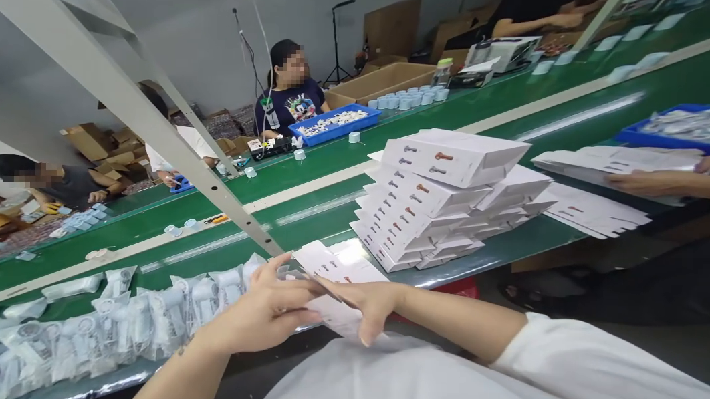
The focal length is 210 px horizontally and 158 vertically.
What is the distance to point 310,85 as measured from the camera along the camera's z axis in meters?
1.435

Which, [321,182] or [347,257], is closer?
[347,257]

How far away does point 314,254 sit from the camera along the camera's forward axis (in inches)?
26.97

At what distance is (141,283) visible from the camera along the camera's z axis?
0.585 meters

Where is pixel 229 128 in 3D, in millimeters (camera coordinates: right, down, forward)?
(-1703, -1350, 2687)

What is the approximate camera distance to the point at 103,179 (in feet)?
3.295

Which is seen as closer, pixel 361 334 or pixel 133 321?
pixel 361 334

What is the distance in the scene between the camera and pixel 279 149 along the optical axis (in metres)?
1.166

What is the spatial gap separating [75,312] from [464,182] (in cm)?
154.5

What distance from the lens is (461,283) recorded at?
1047mm

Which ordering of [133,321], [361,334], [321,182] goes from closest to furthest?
[361,334], [133,321], [321,182]

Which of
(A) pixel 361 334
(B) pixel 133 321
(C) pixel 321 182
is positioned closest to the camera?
(A) pixel 361 334

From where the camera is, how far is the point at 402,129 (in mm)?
1573

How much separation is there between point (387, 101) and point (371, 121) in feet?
0.907

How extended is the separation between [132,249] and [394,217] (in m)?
1.112

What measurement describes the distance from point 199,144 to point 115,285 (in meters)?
1.053

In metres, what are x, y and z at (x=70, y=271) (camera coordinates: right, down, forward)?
(-1.269, 0.428, 0.532)

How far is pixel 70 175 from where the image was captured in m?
0.836

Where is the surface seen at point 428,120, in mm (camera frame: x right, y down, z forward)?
(389, -625, 1617)

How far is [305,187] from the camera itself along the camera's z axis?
919mm

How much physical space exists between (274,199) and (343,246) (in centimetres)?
40.9

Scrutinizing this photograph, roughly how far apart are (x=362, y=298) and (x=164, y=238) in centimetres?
96.5
